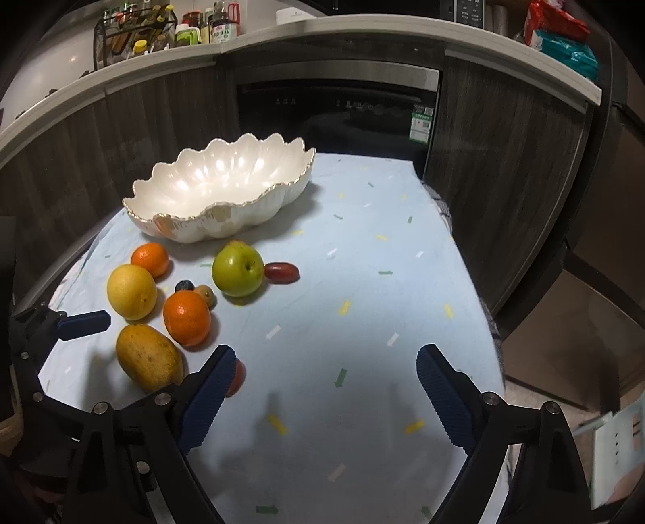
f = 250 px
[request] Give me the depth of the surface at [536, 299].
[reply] About 401mm.
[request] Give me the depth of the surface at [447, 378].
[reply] About 78mm.
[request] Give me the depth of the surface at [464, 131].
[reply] About 380mm.
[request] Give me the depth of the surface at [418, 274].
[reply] About 236mm.
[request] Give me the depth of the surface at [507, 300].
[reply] About 559mm.
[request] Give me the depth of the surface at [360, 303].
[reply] About 215mm.
